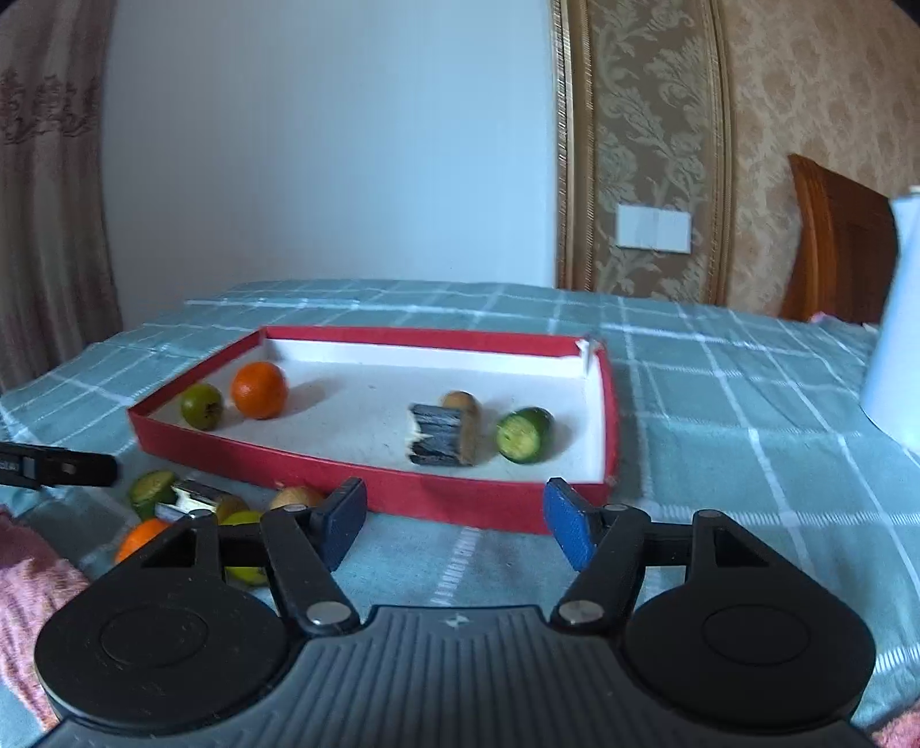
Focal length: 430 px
**For someone opposite the camera, to bring the dark cut chunk closer to the orange located at (259, 390), should I say move it to your right or left?
a. right b. left**
a

**Moving a pointer rightward across the image, is the orange located at (259, 390) reached after the dark cut chunk?
a. no b. yes**
a

